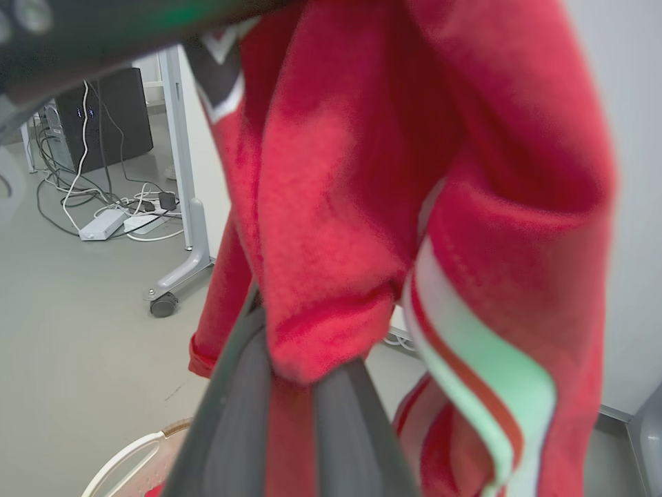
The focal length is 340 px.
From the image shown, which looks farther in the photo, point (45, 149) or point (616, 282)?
point (45, 149)

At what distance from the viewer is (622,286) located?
506 millimetres

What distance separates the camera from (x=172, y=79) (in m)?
0.662

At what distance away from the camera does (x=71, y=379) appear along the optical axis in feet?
1.976

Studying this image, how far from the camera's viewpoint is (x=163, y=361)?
2.185ft

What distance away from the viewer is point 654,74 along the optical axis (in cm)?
39.5

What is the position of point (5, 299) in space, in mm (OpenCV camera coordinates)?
(-828, 132, 761)

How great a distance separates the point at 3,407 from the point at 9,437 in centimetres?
7.6

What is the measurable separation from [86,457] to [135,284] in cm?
46.8

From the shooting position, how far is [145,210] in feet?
3.863

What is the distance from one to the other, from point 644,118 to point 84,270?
1194 millimetres

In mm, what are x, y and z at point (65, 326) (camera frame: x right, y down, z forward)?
(-610, 181, 710)

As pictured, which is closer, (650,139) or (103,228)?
(650,139)

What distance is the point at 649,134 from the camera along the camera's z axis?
0.421 m

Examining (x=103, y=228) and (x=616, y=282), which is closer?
(x=616, y=282)

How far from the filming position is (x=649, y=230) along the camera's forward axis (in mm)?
464

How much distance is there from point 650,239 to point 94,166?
6.239ft

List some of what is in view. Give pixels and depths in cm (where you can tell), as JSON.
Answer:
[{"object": "fabric", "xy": [352, 172]}, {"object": "dark computer tower", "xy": [104, 117], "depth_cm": 149.7}]
